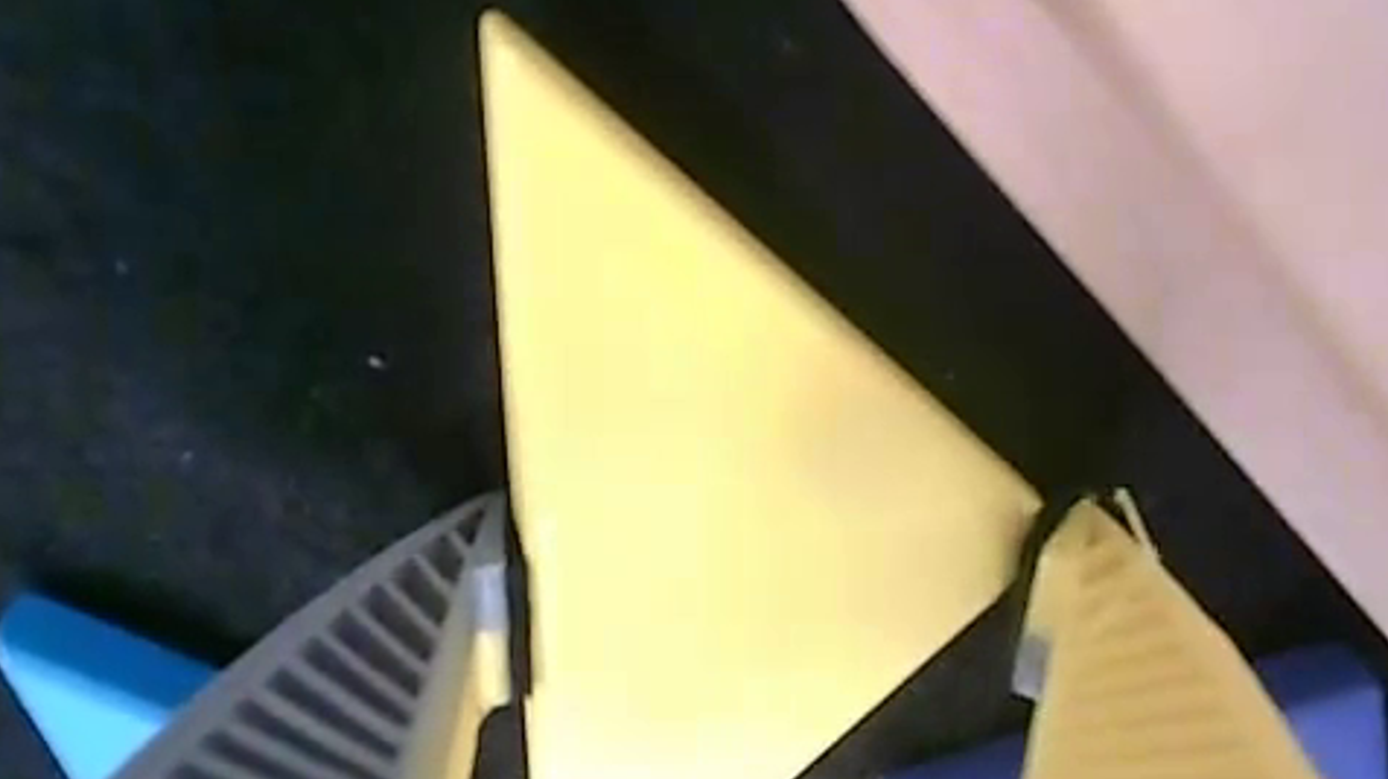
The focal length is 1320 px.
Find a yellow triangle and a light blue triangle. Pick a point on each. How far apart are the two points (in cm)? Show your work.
Yellow triangle: pixel (762, 526), depth ≈ 11.1 cm
Light blue triangle: pixel (97, 687), depth ≈ 11.6 cm
Gap in the image plane ≈ 5.9 cm
Depth gap = 11.6 − 11.1 = 0.5 cm
Distance = √(gap in the image plane² + depth gap²) = √(5.9² + 0.5²) = 5.9 cm
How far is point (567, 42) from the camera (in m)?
0.096
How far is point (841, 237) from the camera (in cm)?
10.4
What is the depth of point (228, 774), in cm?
8.9
